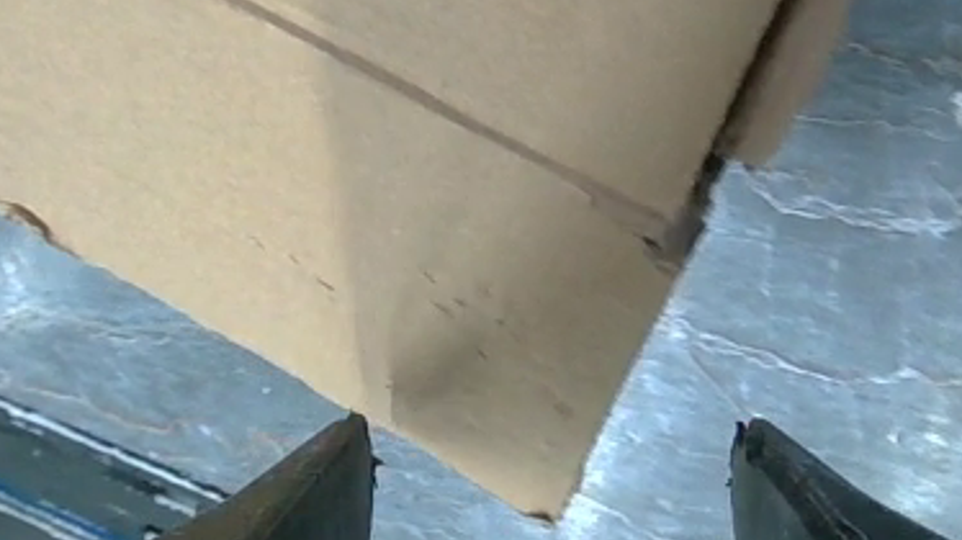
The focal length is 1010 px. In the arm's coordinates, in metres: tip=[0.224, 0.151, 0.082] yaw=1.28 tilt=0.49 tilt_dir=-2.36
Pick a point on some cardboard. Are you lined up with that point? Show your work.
Cardboard: pixel (369, 32)
Where the gripper would land: (548, 445)
Error right in the picture ≈ -0.021 m
Error up in the picture ≈ 0.060 m
Picture right, in the arm's axes = (cos(yaw), sin(yaw)) = (cos(1.28), sin(1.28)) = (0.287, 0.958)
Picture up, in the arm's axes = (-sin(yaw), cos(yaw)) = (-0.958, 0.287)
Move = error right · picture right + error up · picture up = -0.021 · (0.287, 0.958) + 0.060 · (-0.958, 0.287) = (-0.064, -0.003) m
New position = tip + move = (0.224, 0.151) + (-0.064, -0.003) = (0.160, 0.148) m
Distance to move = √((-0.064)² + (-0.003)²) = 0.064 m
Lined up (within 0.02 m)? 0.064 ≥ 0.02, so no
